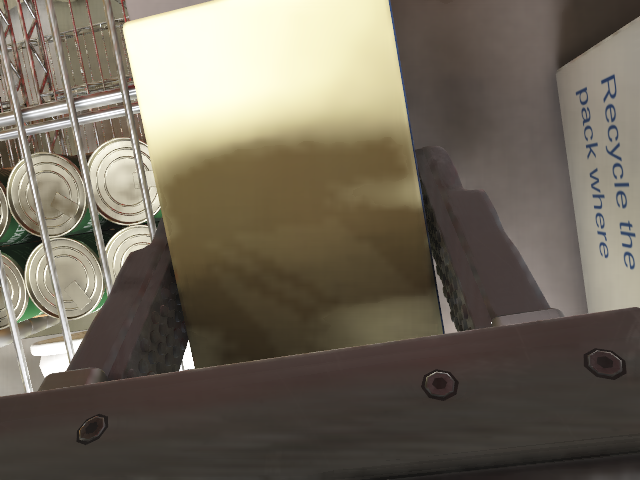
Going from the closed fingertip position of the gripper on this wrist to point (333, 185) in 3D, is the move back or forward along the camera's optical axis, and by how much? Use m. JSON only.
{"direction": "back", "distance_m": 0.043}

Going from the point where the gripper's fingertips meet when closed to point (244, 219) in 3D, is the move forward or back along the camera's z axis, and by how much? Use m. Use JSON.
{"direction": "back", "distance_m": 0.040}

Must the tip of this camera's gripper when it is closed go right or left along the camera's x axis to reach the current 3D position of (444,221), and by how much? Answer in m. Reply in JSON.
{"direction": "right", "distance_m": 0.034}

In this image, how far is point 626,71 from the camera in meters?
0.119

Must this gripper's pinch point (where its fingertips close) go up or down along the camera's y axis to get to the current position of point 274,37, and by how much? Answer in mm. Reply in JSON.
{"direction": "up", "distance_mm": 33}

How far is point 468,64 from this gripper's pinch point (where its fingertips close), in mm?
75

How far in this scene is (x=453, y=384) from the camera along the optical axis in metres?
0.061

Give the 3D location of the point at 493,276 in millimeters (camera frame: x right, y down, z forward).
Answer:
(34, 7, 92)

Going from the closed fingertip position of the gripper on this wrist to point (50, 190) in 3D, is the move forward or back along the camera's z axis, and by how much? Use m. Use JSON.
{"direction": "forward", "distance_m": 0.254}

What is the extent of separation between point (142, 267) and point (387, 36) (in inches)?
3.29

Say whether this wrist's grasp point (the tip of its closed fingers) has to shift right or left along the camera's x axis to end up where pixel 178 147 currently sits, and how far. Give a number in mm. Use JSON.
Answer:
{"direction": "left", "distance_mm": 31}

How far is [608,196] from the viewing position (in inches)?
5.47

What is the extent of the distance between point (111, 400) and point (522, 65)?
164 mm

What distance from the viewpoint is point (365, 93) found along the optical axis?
0.107m

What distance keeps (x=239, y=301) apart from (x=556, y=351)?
75mm

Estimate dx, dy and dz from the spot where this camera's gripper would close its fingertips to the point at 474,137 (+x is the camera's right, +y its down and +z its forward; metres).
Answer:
(0.060, -0.023, 0.014)

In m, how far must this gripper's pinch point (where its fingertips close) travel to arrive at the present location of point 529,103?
0.086

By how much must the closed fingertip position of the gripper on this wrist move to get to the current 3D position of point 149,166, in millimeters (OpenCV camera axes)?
(-142, -48, 242)

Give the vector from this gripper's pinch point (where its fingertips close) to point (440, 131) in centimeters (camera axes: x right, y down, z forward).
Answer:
(4.8, -2.5, 1.5)

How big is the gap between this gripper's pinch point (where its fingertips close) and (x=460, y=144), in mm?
60
